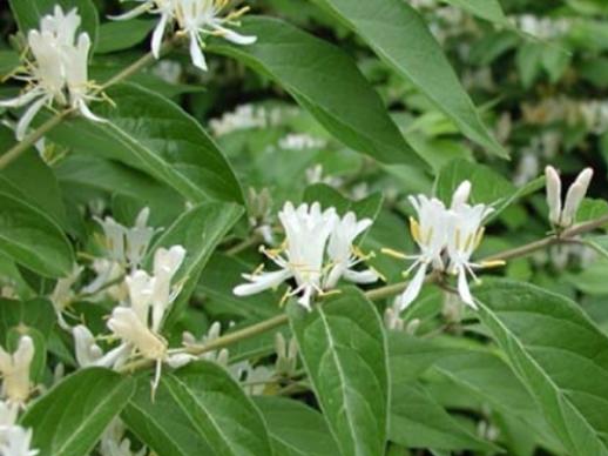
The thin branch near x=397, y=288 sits 55 cm from the camera.
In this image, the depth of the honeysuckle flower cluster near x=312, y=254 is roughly 54 cm.
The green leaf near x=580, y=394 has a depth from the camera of 53 cm.
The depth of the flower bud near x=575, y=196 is 56 cm.
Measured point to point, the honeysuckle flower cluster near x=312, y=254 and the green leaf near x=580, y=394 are 8 cm apart.
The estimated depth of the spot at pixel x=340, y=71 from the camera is 59 cm.
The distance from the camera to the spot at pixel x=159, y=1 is 58 cm.
